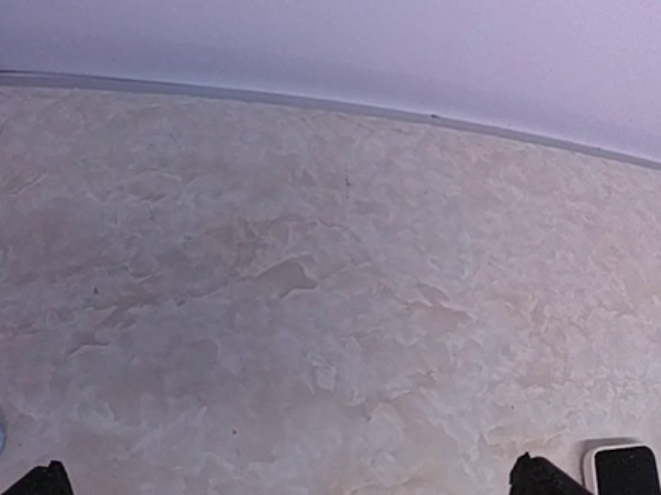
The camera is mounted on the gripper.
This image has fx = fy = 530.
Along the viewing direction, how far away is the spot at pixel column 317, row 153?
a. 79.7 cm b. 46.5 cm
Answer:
b.
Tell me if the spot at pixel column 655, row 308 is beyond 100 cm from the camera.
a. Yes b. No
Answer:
b.
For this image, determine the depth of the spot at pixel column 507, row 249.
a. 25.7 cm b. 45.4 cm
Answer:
b.
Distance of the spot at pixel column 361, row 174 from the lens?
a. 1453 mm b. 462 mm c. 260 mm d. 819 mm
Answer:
b.
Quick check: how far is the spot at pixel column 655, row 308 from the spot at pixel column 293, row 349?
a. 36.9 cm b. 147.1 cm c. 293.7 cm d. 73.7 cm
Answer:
a.
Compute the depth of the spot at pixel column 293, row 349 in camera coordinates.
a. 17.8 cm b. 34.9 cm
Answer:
b.
